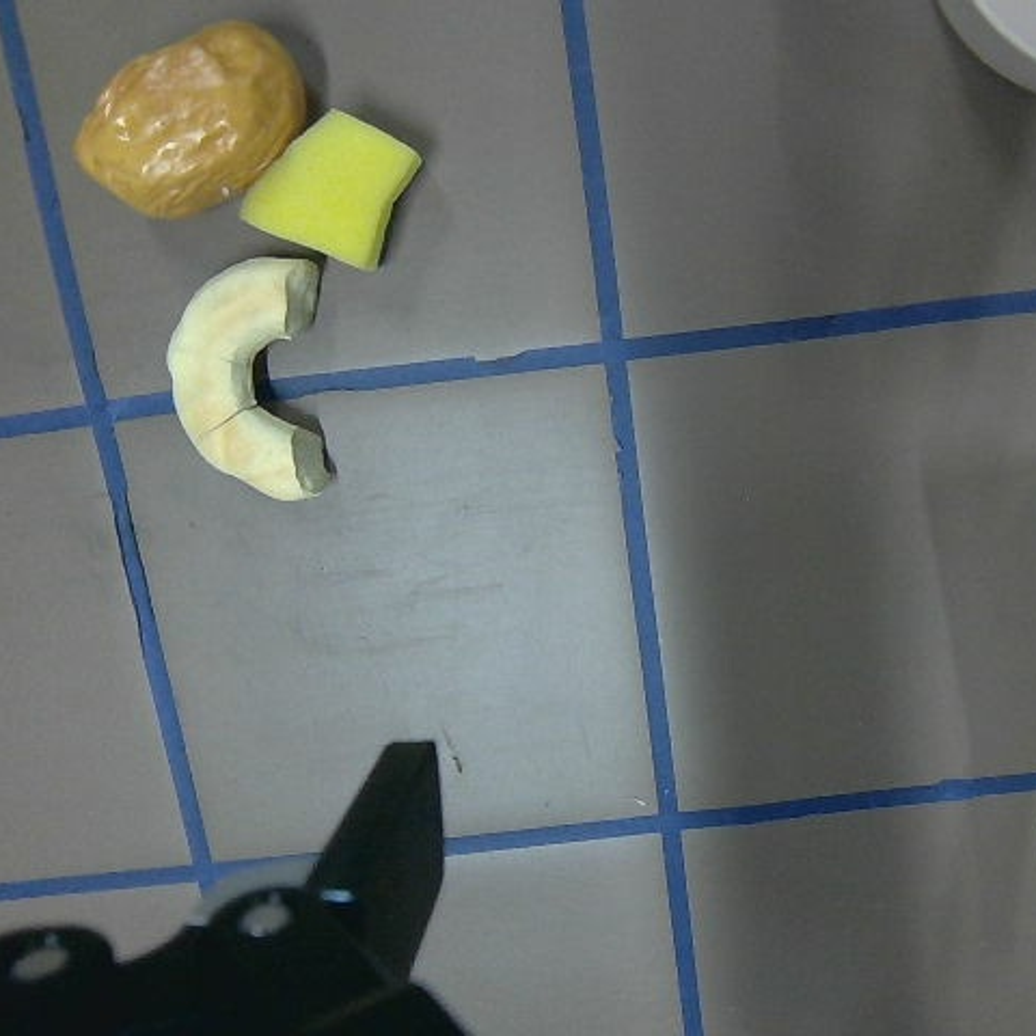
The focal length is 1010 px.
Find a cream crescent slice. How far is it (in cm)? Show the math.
Location: (255, 303)
Edge pixels: (240, 265), (251, 485)
Apparent span = sqrt((251 - 240)^2 + (485 - 265)^2) = 220 px
Real span ≈ 9.5 cm
Distance = focal length * real span / apparent span = 1010 * 9.5 / 220 = 43.6 cm
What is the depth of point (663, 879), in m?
0.52
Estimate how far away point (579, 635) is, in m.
0.49
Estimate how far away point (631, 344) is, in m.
0.46
